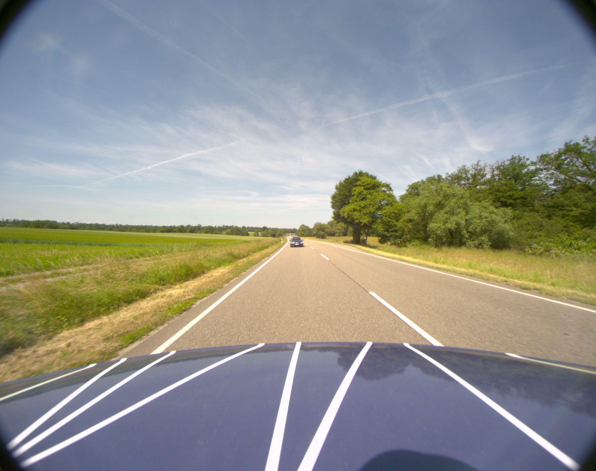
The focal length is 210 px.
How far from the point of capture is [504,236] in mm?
31960

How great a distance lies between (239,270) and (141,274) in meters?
4.35

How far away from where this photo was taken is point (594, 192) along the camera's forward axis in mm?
37006

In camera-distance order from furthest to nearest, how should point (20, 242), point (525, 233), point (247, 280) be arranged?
point (525, 233) > point (20, 242) > point (247, 280)

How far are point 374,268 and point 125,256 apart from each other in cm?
1736

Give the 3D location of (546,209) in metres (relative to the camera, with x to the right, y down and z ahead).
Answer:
(42.96, -4.87, 36.30)

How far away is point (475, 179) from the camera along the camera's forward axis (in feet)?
205

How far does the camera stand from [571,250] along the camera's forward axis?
26.8 meters

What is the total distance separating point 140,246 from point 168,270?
886 inches

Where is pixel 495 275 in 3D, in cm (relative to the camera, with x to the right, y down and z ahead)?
(828, 160, 884)

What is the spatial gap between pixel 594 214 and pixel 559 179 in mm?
7133

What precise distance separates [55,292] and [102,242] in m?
27.2

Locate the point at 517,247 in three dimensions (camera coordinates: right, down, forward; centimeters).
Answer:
(3339, 140, 3197)

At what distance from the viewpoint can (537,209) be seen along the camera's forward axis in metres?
37.7

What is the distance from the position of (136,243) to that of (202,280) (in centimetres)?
2284

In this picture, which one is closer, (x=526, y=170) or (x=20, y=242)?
(x=20, y=242)

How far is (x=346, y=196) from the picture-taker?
118 feet

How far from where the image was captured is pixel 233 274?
31.0 feet

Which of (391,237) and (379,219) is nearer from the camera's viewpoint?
(379,219)

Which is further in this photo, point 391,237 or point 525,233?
point 391,237

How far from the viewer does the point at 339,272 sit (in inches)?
360

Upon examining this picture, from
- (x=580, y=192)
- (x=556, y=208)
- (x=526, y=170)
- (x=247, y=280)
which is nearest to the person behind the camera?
(x=247, y=280)

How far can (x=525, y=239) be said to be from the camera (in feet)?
101
